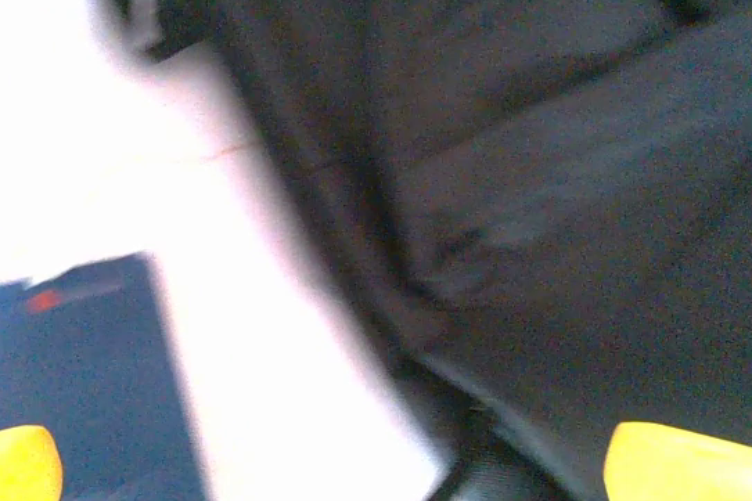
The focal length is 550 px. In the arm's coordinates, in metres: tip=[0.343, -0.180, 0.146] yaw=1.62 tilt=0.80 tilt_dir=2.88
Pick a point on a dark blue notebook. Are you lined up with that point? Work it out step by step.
Dark blue notebook: at (72, 390)
Going straight down, the gripper lands at: (234, 435)
Offset right in the image ~ -0.058 m
Offset up in the image ~ 0.016 m
Image right, in the arm's axes = (cos(yaw), sin(yaw)) = (cos(1.62), sin(1.62)) = (-0.049, 0.999)
Image up, in the arm's axes = (-sin(yaw), cos(yaw)) = (-0.999, -0.049)
Move = offset right * image right + offset up * image up = -0.058 * (-0.049, 0.999) + 0.016 * (-0.999, -0.049) = (-0.013, -0.059) m
Goal = tip + move = (0.343, -0.180) + (-0.013, -0.059) = (0.330, -0.239) m
Length of the move = sqrt((-0.013)**2 + (-0.059)**2) = 0.060 m
Lined up (within 0.02 m)? 0.060 >= 0.02, so no
